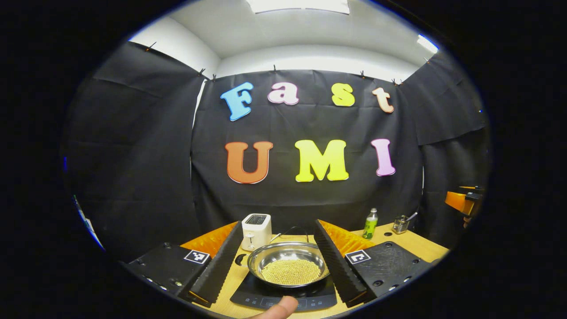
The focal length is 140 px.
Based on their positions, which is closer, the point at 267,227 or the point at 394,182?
the point at 267,227

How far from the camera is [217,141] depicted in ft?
3.013

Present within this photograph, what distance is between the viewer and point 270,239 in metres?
0.618

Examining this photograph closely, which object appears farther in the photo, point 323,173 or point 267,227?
point 323,173

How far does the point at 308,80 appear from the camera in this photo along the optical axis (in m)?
0.940

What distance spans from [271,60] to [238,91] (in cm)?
78.7

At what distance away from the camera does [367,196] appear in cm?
77.2

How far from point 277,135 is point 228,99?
21.65 inches

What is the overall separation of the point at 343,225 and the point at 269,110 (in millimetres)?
1013

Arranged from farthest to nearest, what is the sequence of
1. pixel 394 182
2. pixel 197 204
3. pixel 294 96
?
pixel 294 96 → pixel 197 204 → pixel 394 182

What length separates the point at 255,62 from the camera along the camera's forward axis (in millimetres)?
1286

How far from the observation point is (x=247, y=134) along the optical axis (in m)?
0.931

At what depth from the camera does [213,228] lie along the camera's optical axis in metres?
0.808

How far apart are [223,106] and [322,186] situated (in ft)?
3.202

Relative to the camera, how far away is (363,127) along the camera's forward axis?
83.1 cm

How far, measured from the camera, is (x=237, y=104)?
0.966 meters

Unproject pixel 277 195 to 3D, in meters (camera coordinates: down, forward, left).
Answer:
(0.235, 0.842, 0.024)

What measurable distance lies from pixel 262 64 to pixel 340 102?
108.8cm

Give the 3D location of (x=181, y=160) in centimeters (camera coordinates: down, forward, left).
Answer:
(-0.8, 75.5, 65.0)

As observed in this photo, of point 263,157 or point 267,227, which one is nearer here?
point 267,227

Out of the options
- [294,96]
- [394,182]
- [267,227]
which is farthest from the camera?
[294,96]

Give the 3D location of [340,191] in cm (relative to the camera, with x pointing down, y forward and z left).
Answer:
(21.1, 81.0, -36.4)

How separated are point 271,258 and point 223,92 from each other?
1295mm
